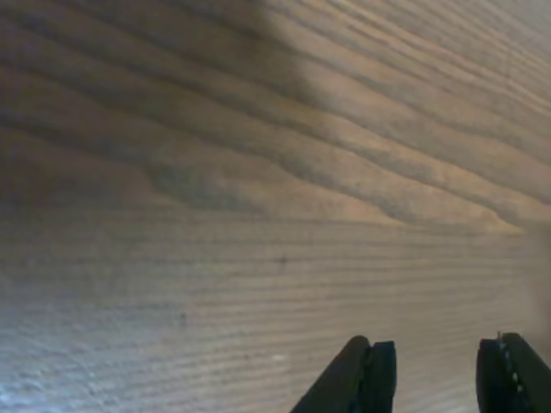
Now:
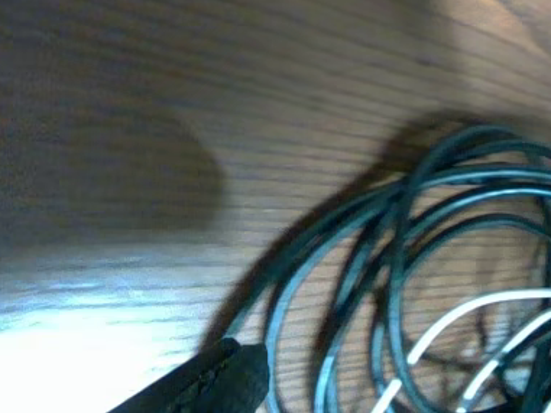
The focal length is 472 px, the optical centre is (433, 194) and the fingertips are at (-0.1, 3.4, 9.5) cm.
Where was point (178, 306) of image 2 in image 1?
out of view
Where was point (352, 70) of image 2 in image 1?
[213, 285]
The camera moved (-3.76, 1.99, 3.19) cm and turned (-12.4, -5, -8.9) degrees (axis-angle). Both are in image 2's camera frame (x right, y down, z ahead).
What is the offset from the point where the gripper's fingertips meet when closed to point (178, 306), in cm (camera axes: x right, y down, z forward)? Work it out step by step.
In image 1: out of view, so can't triangulate
Depth ~ 11.8 cm
Right of the camera = (x - centre x) * depth / focal length = (178 - 433) * 11.8 / 472 = -6.4 cm
Down from the camera = (y - centre y) * depth / focal length = (306 - 194) * 11.8 / 472 = 2.8 cm
Offset = (right, down, depth) - fingertips = (-6.4, 2.8, 11.8) - (-0.1, 3.4, 9.5) = (-6.3, -0.6, 2.3) cm
Would the fingertips close on that exact spot? no
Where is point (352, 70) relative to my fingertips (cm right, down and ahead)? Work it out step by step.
In image 1: (213, 285)
Lens distortion: small
Corrected for the turn = (213, 285) rotated by (12.4, 5, 8.9) degrees = (260, 150)
Parallax in x = 260 - 352 = -92 px
Pixels from centre = 260 - 433 = -173 px
Depth = (focal length * move right - pixels from centre * move ahead) / parallax = (472 * (-3.76) - (-173) * 3.19) / (-92) = (-1774.72 - (-551.87)) / (-92) = -1222.85 / (-92) = 13.3 cm
Right of the camera = (x - centre x) * depth / focal length = (352 - 433) * 13.3 / 472 = -2.3 cm
Down from the camera = (y - centre y) * depth / focal length = (70 - 194) * 13.3 / 472 = -3.5 cm
Offset = (right, down, depth) - fingertips = (-2.3, -3.5, 13.3) - (-0.1, 3.4, 9.5) = (-2.2, -6.9, 3.8) cm
Would the fingertips close on that exact spot? no
